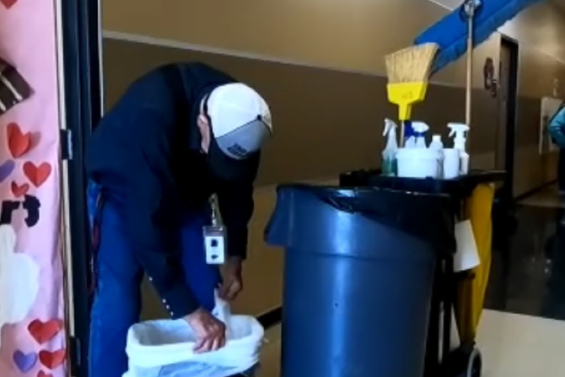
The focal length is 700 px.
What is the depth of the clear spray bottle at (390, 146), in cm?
257.0
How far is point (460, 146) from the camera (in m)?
2.604
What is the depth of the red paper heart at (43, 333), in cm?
243.4
